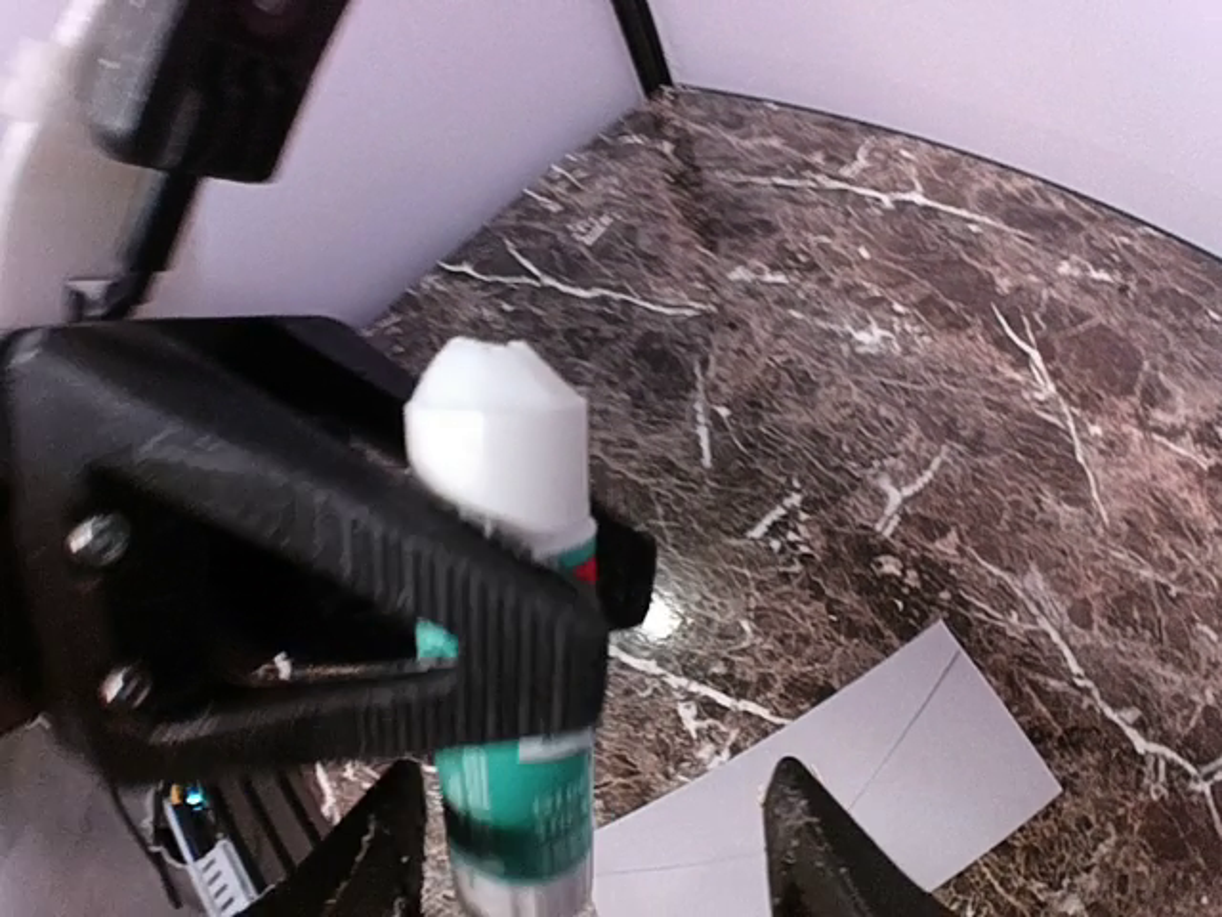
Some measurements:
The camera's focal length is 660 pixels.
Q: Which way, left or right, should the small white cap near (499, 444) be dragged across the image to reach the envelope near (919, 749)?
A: Right.
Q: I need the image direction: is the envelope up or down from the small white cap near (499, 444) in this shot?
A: Down.
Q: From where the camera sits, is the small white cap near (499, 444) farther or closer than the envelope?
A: Closer.
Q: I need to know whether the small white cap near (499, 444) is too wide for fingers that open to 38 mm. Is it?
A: Nope.
